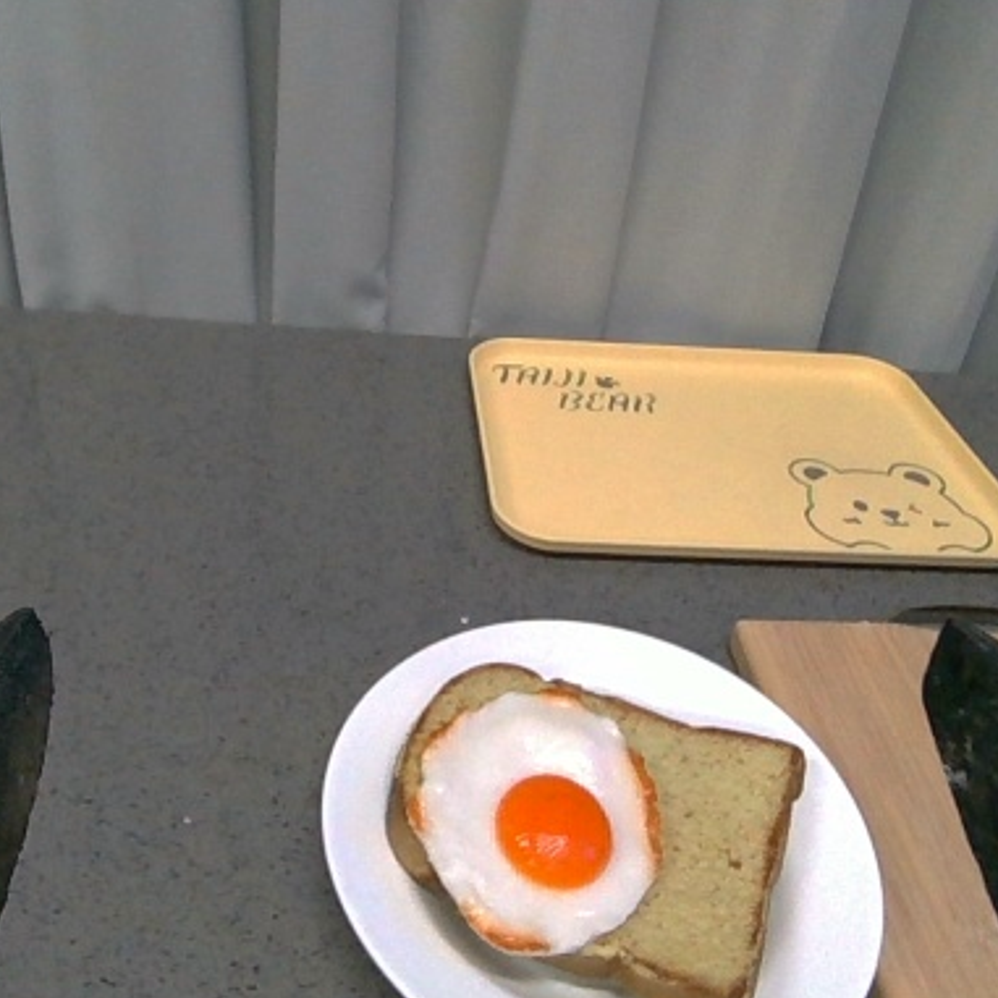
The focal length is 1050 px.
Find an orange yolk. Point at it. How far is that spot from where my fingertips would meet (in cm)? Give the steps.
Where the fingertips would meet: pixel (490, 648), depth ~ 10.2 cm
Orange yolk: pixel (551, 821), depth ~ 34.6 cm
Ahead = object depth - fingertip depth = 34.6 - 10.2 = 24.4 cm
Right of the fingertips ~ 4.5 cm
Down from the fingertips ~ 10.2 cm
Distance = sqrt(ahead**2 + right**2 + down**2) = sqrt(24.4**2 + 4.5**2 + 10.2**2) = 26.8 cm
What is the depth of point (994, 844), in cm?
8.8
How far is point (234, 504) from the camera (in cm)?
58.1
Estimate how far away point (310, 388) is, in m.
0.694
